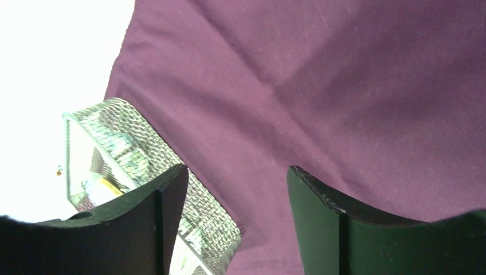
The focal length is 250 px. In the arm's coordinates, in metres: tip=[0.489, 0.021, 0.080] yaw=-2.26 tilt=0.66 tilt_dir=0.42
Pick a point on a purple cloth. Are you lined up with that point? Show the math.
Purple cloth: at (331, 86)
Going straight down, the gripper lands at: (282, 124)
Gap right in the picture: about 0.030 m
Gap up in the picture: about 0.038 m
Picture right, in the arm's axes = (cos(yaw), sin(yaw)) = (cos(-2.26), sin(-2.26)) = (-0.636, -0.772)
Picture up, in the arm's axes = (-sin(yaw), cos(yaw)) = (0.772, -0.636)
Move = gap right * picture right + gap up * picture up = 0.030 * (-0.636, -0.772) + 0.038 * (0.772, -0.636) = (0.010, -0.047) m
New position = tip + move = (0.489, 0.021) + (0.010, -0.047) = (0.499, -0.026) m
Length of the move = sqrt(0.010^2 + (-0.047)^2) = 0.048 m
Lined up (within 0.02 m)? 0.048 >= 0.02, so no
